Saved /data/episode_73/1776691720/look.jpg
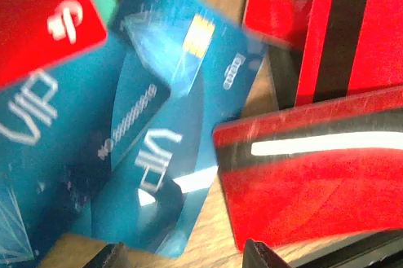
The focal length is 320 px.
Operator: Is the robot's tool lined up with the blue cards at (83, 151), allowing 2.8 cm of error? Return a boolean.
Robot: False
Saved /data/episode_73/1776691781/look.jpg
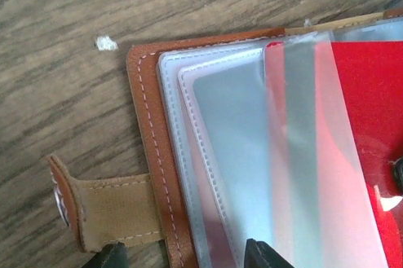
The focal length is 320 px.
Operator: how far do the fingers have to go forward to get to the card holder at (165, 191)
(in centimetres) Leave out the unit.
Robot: 1.1
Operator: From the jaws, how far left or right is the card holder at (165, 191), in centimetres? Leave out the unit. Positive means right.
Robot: -0.7
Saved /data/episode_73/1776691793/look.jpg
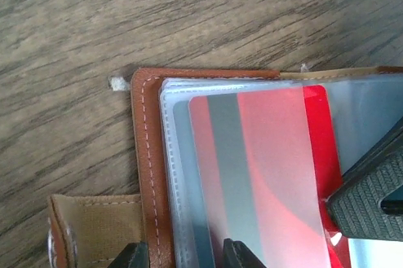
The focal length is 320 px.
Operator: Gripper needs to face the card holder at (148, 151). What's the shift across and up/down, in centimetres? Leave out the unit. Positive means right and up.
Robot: (-1.2, 2.8)
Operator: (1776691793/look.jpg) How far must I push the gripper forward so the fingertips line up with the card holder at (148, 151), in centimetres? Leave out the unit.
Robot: 1.9
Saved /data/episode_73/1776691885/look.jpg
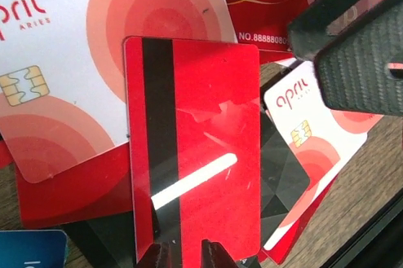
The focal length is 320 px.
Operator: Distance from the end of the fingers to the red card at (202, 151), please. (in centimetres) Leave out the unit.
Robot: 4.0
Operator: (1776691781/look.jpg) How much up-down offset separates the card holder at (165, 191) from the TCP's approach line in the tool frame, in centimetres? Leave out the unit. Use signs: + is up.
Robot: 1.7
